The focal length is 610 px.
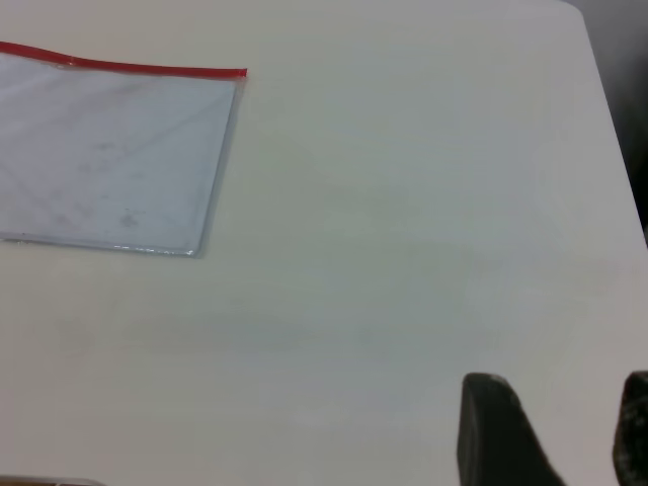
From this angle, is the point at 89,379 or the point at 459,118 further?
the point at 459,118

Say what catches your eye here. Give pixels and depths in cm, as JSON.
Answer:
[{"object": "bag", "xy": [111, 162], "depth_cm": 59.0}]

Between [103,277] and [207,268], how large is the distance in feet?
0.287

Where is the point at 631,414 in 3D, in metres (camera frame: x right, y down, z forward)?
(0.061, 0.033, 0.121)

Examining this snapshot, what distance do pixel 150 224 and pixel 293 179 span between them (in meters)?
0.137

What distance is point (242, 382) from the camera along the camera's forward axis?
1.587 ft

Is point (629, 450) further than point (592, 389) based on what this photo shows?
No

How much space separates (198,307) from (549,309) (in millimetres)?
292

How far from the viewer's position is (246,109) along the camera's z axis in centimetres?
62.9

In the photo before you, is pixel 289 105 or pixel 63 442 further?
pixel 289 105

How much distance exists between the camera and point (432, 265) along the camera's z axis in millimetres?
537

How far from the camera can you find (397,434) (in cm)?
46.3

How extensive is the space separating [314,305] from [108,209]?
21.0 cm

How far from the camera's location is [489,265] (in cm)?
53.7

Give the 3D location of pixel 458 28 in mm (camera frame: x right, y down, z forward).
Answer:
(156, -246, 695)

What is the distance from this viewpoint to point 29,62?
65.8 centimetres

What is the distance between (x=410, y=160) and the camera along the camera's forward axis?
596 mm

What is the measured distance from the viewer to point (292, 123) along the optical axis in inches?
24.41
